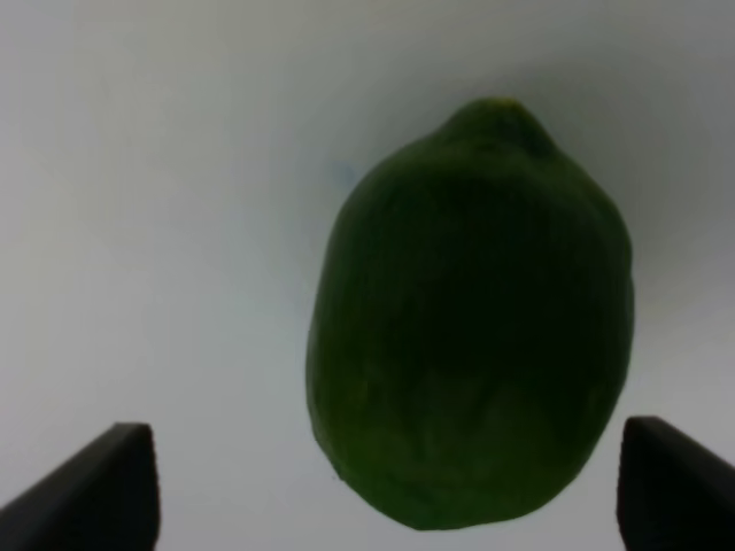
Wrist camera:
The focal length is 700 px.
Work out which of the surface at [271, 253] and the surface at [392, 302] is closer to the camera. Answer: The surface at [392, 302].
How far does the camera sit from the surface at [244, 406] (cm)? Answer: 20.2 centimetres.
How far from the camera would you say the surface at [184, 229] is (cm)? Answer: 18.5 centimetres.
How far away from the viewer does the surface at [76, 76] sit (cm)? Answer: 17.5 centimetres.
Give me the direct distance from the surface at [76, 76] to the surface at [184, 229]. Measure in cm. Answer: 4.5 centimetres.
At what distance from the camera does the surface at [394, 94] appear (cm)? Answer: 16.6 centimetres.
Compute the depth of the surface at [526, 76] in camera coordinates. Measure in cm. Answer: 16.0 centimetres.
